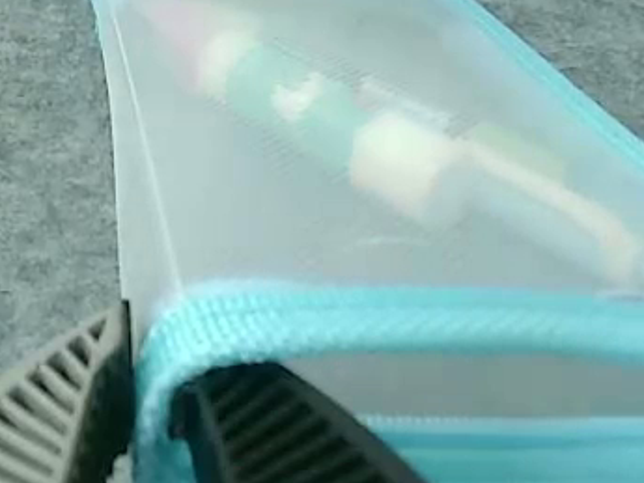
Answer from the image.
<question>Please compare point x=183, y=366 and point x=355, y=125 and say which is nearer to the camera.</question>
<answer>Point x=183, y=366, I think.</answer>
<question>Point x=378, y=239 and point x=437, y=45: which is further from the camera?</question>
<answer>My answer is point x=437, y=45.</answer>
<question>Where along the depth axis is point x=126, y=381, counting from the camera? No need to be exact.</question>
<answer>About 11 cm from the camera.</answer>
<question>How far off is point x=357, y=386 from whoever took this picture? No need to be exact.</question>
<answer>About 19 cm from the camera.</answer>
